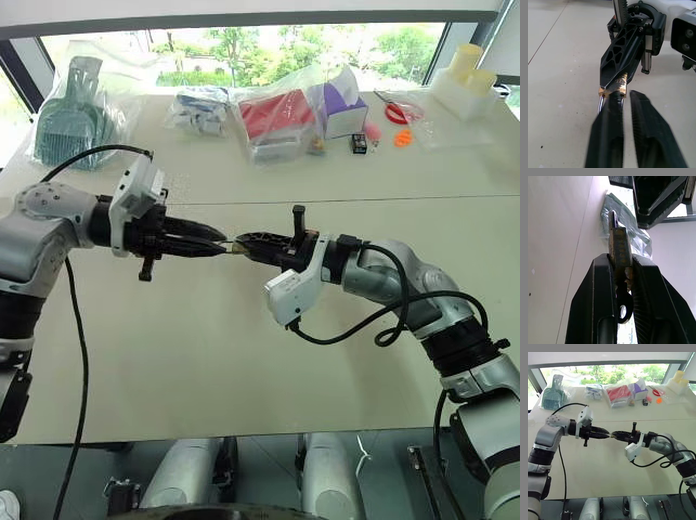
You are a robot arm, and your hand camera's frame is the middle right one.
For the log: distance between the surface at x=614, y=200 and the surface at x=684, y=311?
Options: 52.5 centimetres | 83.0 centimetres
52.5 centimetres
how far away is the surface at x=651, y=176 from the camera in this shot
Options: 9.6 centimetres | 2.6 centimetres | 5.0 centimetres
9.6 centimetres
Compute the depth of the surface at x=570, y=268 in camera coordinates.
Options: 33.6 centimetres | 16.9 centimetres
33.6 centimetres
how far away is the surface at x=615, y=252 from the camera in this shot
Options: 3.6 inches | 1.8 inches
3.6 inches
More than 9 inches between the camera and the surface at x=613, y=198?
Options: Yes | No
Yes
